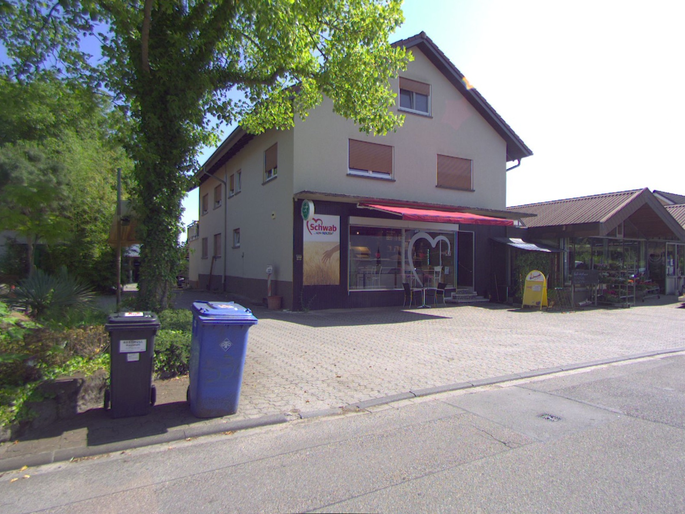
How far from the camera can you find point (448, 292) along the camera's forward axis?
1689 cm

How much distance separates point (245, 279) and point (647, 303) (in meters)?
16.0

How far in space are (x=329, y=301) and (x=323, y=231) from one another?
2.27 metres

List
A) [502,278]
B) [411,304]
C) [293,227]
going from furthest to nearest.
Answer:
[502,278], [411,304], [293,227]

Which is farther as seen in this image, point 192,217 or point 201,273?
point 192,217

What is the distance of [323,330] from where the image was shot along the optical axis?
933cm

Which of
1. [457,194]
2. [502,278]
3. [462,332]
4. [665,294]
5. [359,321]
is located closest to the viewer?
[462,332]

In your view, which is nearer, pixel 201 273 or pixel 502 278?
pixel 502 278

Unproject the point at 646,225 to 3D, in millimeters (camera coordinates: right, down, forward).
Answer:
(14230, -1440, 20032)

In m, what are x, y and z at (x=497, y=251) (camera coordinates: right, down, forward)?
(6.65, -0.22, 18.26)

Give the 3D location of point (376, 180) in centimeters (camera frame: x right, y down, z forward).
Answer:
(119, -264, 1526)

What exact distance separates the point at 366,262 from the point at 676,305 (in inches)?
468

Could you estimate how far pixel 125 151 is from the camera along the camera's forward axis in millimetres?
6803

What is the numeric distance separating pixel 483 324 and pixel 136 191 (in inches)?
343

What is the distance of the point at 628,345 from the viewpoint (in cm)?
847

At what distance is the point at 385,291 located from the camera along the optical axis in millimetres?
15396

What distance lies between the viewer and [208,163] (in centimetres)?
2076

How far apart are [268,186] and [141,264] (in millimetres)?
8904

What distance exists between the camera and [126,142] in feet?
22.4

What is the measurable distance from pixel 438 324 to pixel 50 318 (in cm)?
840

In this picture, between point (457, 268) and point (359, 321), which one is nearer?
point (359, 321)

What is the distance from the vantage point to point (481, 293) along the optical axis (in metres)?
17.9

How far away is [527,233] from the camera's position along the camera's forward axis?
746 inches
